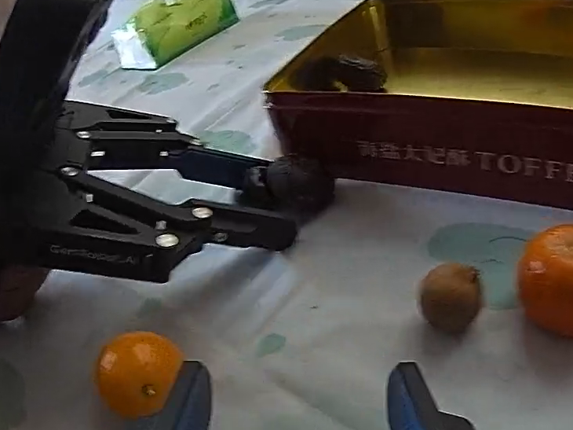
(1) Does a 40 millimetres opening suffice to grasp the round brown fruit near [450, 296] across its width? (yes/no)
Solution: Yes.
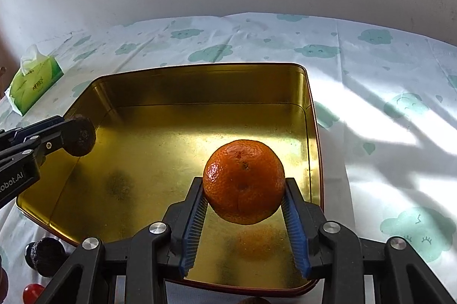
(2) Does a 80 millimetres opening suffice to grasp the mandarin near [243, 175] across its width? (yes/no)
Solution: Yes.
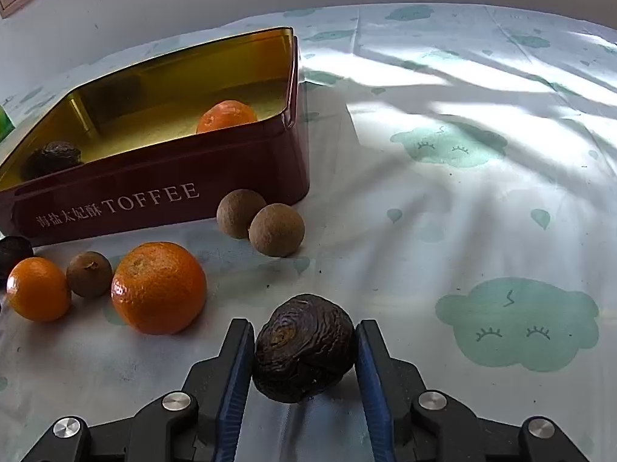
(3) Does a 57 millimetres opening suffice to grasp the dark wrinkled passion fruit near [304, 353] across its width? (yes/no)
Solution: Yes.
